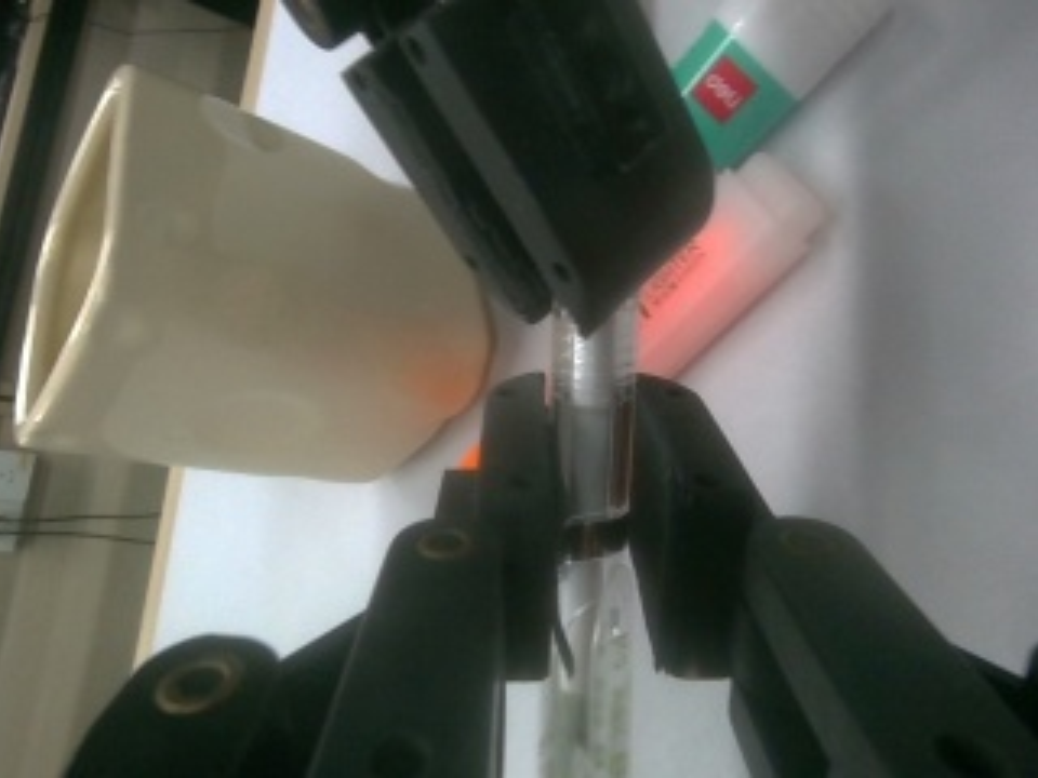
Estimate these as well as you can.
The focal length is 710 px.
What's the actual width across the cup? Give it in mm. Digits only.
Answer:
95
From the image, estimate how long the cup really is. Give it in mm. Digits only.
Answer:
137
Tell me the distance from the viewpoint to the cup. Give it in mm. Digits only.
Answer:
157
